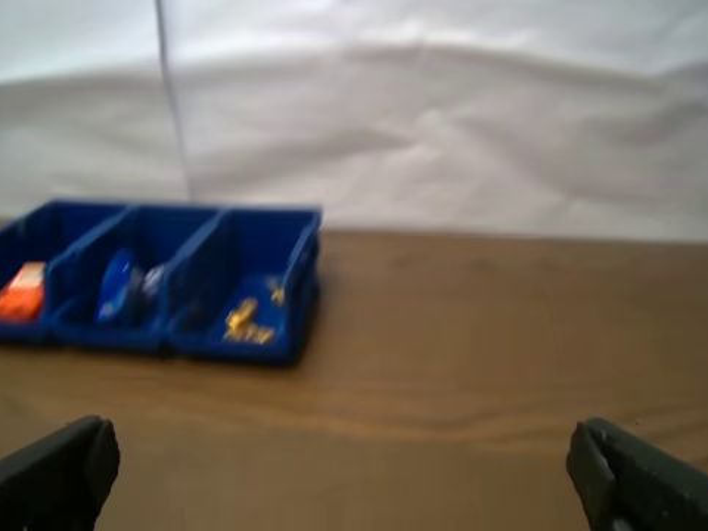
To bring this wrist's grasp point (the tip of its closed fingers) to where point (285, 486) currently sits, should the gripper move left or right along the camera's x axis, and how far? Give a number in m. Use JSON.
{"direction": "left", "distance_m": 0.042}

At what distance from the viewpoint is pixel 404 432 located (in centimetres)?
33.4

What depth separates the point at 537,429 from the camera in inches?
13.17

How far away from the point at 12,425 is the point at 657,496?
1.330 feet

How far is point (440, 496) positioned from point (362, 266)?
299mm

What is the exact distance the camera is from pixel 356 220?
62.5cm

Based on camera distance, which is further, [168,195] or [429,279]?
[168,195]

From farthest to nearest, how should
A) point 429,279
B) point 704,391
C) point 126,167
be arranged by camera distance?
point 126,167, point 429,279, point 704,391

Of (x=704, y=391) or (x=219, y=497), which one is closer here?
(x=219, y=497)

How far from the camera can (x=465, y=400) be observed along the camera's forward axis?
1.186 ft

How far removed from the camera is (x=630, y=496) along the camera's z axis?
0.267 ft

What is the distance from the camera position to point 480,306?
1.554 feet

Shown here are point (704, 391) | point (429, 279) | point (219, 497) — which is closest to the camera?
point (219, 497)

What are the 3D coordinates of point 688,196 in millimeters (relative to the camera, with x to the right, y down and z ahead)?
(393, -81, 568)

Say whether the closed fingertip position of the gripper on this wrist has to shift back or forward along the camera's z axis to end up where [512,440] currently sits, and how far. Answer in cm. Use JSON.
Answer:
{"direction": "forward", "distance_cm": 22.8}

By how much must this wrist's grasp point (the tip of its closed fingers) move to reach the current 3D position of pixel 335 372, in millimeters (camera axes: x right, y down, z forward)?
(-14, 55, 293)

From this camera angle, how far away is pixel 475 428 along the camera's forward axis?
336mm

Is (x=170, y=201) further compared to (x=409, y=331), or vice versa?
(x=170, y=201)

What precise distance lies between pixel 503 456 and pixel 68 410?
31.4 centimetres

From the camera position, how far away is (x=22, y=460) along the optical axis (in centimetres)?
7.1

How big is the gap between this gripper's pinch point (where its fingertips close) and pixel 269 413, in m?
0.270

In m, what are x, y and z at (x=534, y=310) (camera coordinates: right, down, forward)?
(0.175, 0.044, 0.467)

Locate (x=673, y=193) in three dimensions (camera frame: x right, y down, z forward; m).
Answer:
(0.375, -0.084, 0.568)

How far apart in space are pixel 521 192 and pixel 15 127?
65.0 centimetres

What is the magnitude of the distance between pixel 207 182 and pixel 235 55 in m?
0.162

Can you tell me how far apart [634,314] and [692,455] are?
0.169 m

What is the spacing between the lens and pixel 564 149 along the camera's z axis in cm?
55.4
